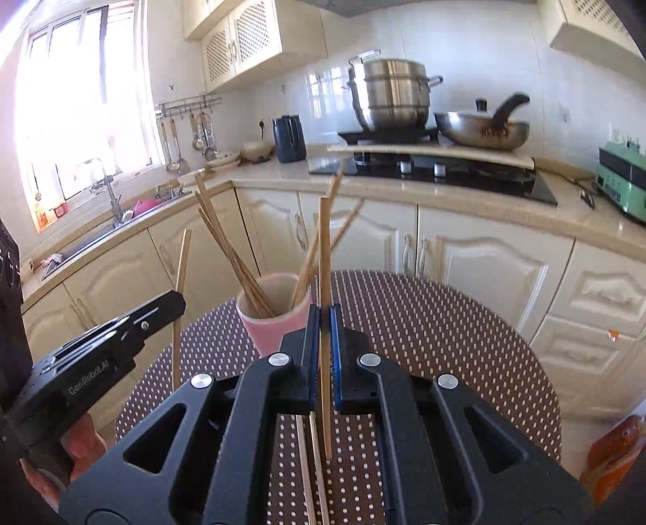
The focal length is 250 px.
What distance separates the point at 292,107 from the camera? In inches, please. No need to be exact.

around 53 in

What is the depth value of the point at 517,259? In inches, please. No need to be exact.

around 18 in

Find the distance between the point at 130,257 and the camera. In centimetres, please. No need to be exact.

around 74 cm

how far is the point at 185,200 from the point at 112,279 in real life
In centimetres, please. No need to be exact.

around 44 cm

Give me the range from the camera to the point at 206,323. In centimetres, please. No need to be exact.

around 38 cm

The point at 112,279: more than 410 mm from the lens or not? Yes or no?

yes

